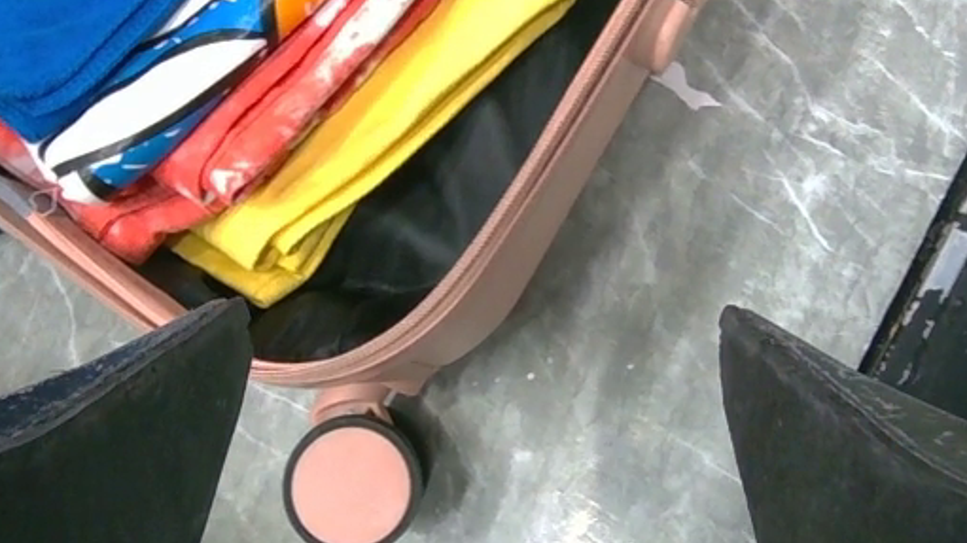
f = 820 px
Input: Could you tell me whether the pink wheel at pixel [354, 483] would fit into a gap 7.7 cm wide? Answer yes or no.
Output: yes
